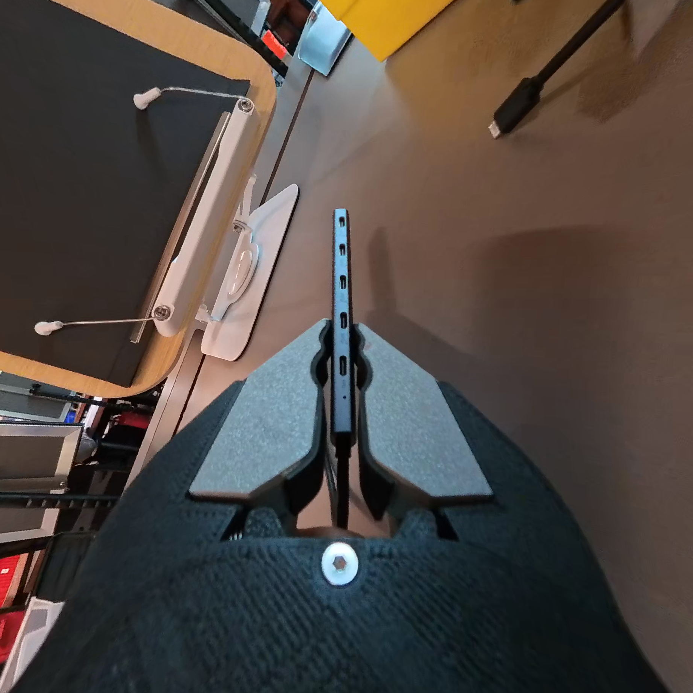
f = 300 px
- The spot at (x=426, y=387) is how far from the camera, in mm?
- The camera is 93 mm from the spot at (x=426, y=387).
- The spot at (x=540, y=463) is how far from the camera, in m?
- It's about 0.106 m away.
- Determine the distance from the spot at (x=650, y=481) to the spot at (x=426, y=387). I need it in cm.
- Approximately 6.7 cm.
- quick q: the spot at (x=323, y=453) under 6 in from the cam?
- Yes.
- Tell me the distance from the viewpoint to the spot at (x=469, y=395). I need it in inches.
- Roughly 5.2 in.
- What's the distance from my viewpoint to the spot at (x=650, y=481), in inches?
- Looks like 3.4 in.
